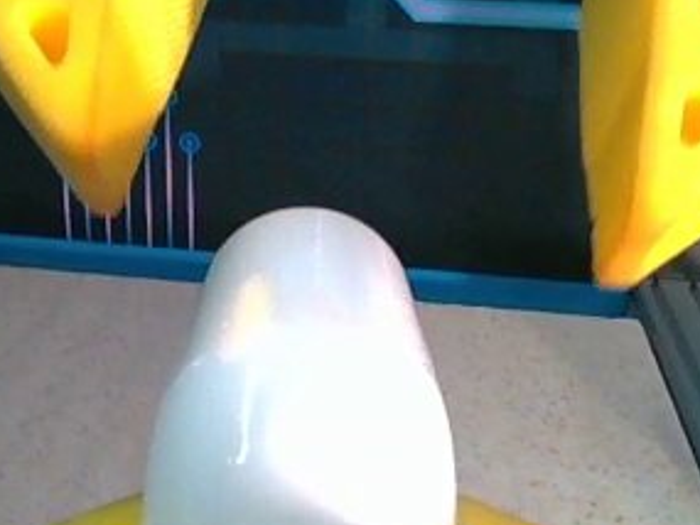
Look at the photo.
Taking the surface at (332, 489) as the closer one, how much farther is the surface at (92, 467)? Use inches. No need to be exact. Leave out the unit. -> 19
Determine whether the surface at (615, 516) is positioned farther from the camera than the surface at (281, 285). -> Yes.
Let me check the distance from the surface at (342, 199) to the surface at (332, 489). Use inches. No need to be exact. Leave out the unit. -> 29
The surface at (539, 131) — depth? Use inches. No need to be exact. Leave out the unit. -> 29
i need the depth for the surface at (342, 199)
Use inches. No need to be exact. Leave out the unit. -> 31
In three-dimensional space, how far apart are the surface at (539, 131) and the surface at (119, 266)? Use inches. No need to be exact. Leave out the unit. -> 14
